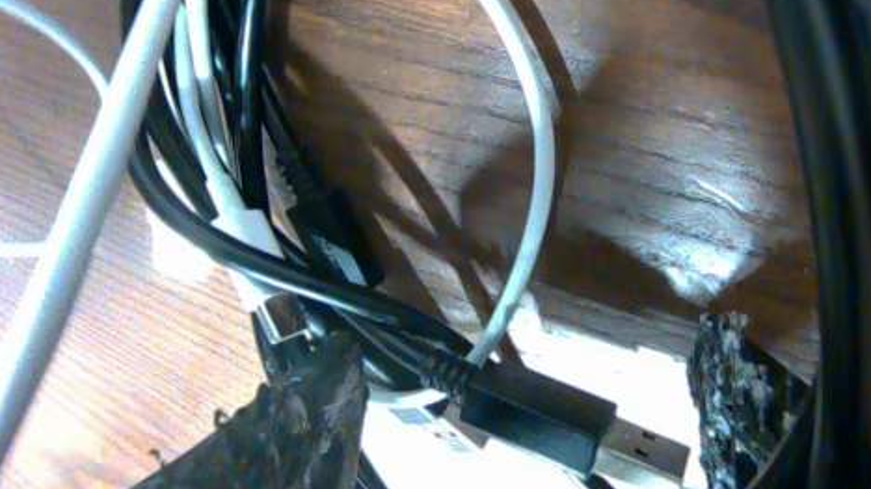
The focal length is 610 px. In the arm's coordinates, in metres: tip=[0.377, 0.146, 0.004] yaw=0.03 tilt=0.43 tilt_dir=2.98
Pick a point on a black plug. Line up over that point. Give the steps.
Black plug: at (540, 419)
Going straight down, the gripper lands at: (530, 368)
Error right in the picture ≈ 0.004 m
Error up in the picture ≈ -0.005 m
Picture right, in the arm's axes = (cos(yaw), sin(yaw)) = (cos(0.03), sin(0.03)) = (1.000, 0.030)
Picture up, in the arm's axes = (-sin(yaw), cos(yaw)) = (-0.030, 1.000)
Move = error right × picture right + error up × picture up = 0.004 × (1.000, 0.030) + (-0.005) × (-0.030, 1.000) = (0.004, -0.005) m
New position = tip + move = (0.377, 0.146) + (0.004, -0.005) = (0.381, 0.141) m
Length of the move = √(0.004² + (-0.005)²) = 0.006 m
Lined up to begin with (within 0.02 m)? 0.006 < 0.02, so yes
